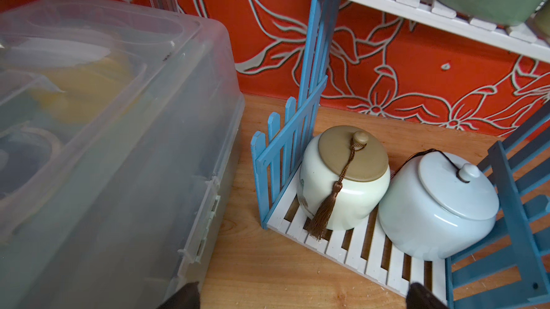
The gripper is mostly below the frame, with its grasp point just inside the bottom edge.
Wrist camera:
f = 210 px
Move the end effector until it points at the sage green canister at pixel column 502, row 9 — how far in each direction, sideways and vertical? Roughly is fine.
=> Right 6 in, then up 5 in
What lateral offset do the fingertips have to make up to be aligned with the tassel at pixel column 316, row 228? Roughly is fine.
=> Right 1 in
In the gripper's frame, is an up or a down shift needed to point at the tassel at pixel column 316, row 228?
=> Down
